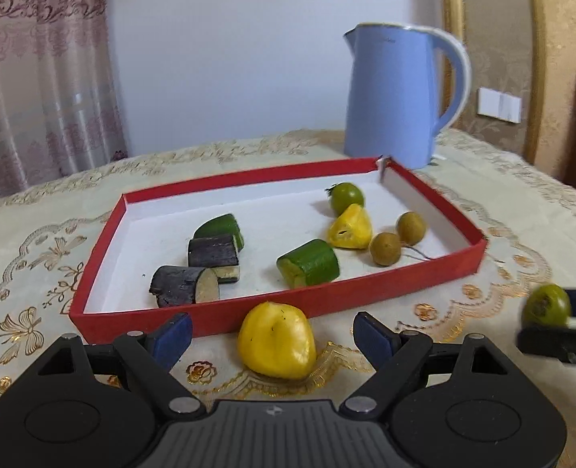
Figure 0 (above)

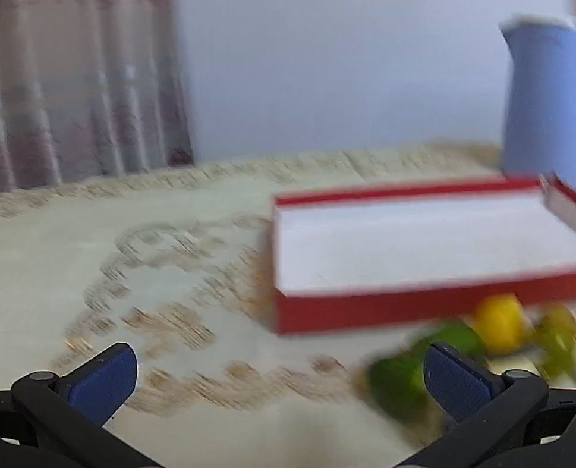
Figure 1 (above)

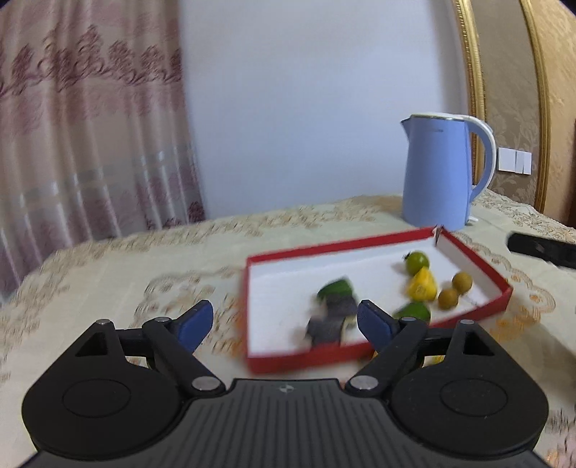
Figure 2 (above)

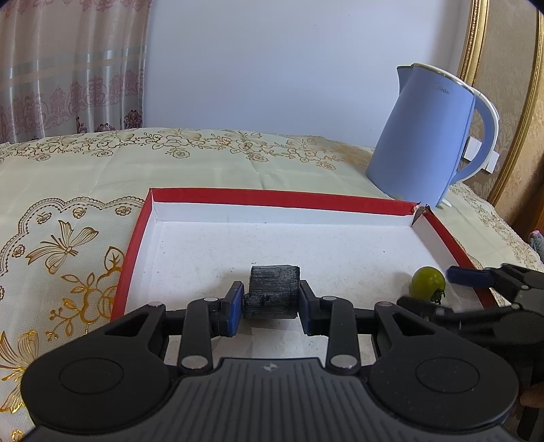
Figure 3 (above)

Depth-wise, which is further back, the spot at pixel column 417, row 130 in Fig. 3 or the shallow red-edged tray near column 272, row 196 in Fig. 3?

The spot at pixel column 417, row 130 in Fig. 3

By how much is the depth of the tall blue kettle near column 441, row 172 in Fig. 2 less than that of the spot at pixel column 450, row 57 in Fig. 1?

0.618 meters

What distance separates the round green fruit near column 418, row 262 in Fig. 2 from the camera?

Roughly 0.334 meters

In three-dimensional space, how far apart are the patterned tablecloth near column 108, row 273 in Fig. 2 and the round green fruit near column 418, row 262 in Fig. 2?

Roughly 0.525 meters

